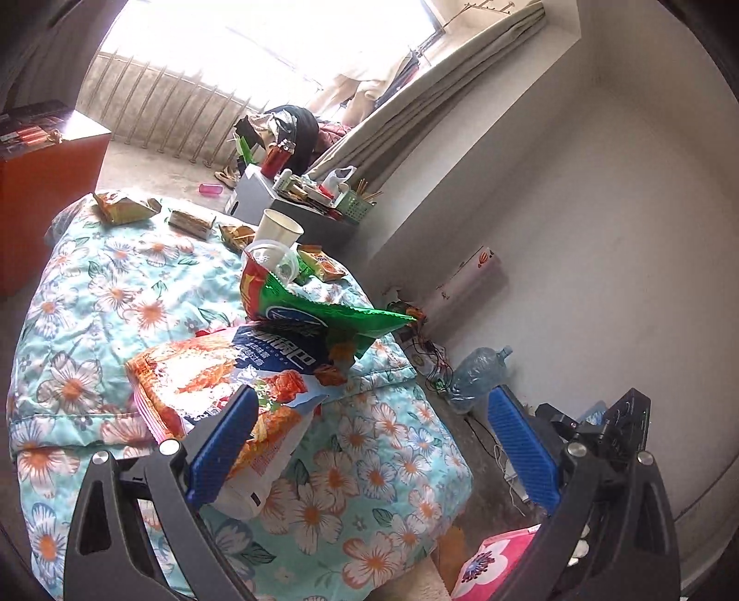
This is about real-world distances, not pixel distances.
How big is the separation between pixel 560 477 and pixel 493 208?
6.662ft

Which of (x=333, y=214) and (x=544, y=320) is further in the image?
(x=544, y=320)

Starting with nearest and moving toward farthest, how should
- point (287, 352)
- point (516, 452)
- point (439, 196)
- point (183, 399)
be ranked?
point (516, 452)
point (183, 399)
point (287, 352)
point (439, 196)

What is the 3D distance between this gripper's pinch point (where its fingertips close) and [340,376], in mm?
104

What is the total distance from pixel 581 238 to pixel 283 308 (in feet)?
6.367

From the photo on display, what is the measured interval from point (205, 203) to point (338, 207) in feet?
2.748

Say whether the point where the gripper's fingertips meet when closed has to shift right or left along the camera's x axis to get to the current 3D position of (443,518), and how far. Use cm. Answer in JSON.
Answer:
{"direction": "right", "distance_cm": 10.5}

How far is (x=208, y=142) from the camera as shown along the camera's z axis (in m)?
1.652

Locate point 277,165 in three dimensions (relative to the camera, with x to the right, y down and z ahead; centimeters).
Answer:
(-41.9, -66.0, 112.3)

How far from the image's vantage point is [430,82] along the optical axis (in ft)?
3.789

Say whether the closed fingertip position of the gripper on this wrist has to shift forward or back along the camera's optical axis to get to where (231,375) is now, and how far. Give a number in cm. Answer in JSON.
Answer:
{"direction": "forward", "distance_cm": 5.9}

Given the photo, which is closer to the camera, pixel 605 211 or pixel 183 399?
pixel 183 399

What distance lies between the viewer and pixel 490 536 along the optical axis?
943 millimetres

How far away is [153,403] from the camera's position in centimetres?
14.6

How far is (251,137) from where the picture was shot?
1.370 m

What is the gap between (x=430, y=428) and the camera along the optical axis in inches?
17.78

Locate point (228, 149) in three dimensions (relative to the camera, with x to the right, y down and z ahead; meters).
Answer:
(-1.134, -1.306, 1.815)

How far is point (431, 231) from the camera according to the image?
1700 millimetres

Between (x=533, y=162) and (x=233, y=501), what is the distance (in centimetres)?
223.8

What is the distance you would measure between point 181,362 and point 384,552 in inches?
10.51

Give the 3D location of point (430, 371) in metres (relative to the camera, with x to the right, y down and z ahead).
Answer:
(0.364, 0.358, 1.664)

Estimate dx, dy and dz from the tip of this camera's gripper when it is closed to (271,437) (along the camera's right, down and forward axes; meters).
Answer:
(-0.063, 0.047, 0.033)

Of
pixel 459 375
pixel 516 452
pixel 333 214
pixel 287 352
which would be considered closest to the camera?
pixel 516 452

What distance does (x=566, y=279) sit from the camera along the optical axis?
149.7 cm

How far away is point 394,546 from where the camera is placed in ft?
0.750

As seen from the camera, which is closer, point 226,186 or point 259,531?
point 259,531

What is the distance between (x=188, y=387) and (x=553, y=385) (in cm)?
193.0
